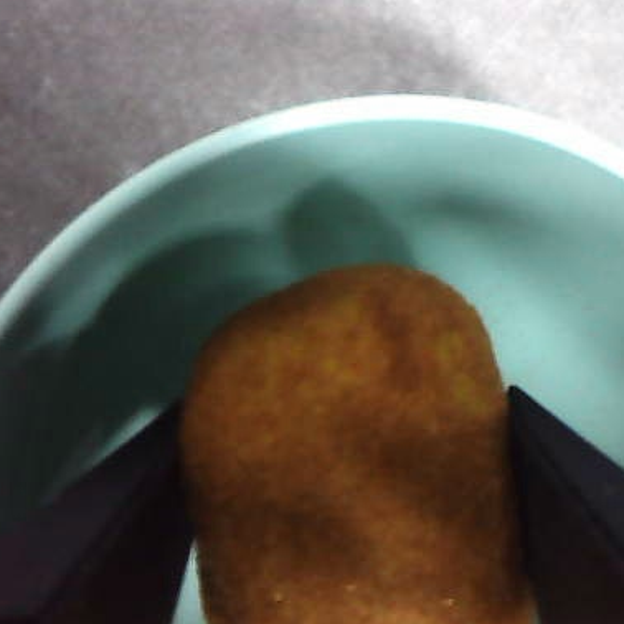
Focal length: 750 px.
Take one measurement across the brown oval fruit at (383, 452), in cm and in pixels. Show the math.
Physical size: about 4.3 cm
Edge pixels: (187, 478), (506, 437)
Size in pixels = sqrt((506 - 187)^2 + (478 - 437)^2) = 322 px
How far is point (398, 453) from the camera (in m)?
0.09
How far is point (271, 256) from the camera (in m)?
0.14
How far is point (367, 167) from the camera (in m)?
0.11
